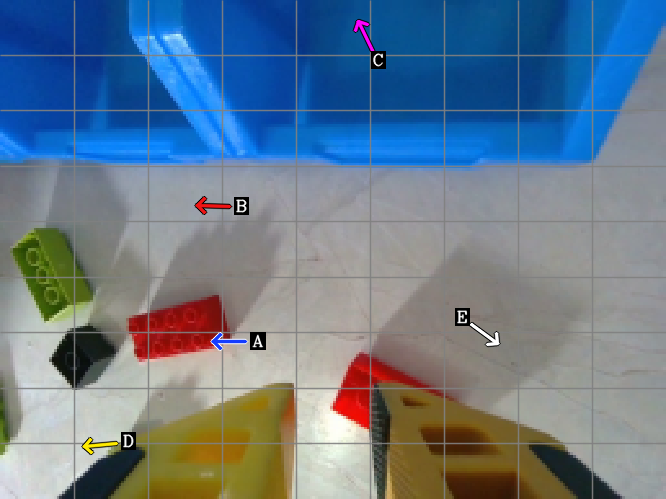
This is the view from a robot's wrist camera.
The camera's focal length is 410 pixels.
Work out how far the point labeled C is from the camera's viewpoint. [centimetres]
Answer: about 22.6 cm
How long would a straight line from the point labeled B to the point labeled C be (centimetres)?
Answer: about 15.0 cm
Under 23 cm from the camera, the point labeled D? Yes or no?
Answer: no
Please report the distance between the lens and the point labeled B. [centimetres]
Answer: about 27.3 cm
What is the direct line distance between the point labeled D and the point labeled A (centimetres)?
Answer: about 17.6 cm
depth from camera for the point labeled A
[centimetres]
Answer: about 25.6 cm
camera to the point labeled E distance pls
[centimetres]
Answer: about 22.0 cm
